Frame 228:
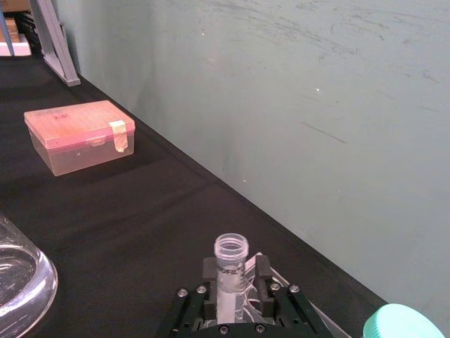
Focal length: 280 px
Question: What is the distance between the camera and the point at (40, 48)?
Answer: 53.6 in.

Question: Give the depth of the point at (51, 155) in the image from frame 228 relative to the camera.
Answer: 12.9 in.

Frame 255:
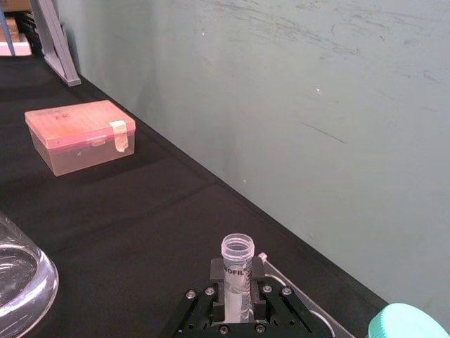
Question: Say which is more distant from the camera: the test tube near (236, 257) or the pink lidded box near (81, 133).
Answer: The pink lidded box.

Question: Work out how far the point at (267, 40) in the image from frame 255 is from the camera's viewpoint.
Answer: 26.0 in.

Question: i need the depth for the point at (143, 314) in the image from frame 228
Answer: 9.3 in.

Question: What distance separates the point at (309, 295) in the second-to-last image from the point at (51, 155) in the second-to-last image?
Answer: 12.9 in.

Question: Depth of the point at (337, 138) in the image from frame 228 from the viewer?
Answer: 24.4 in.

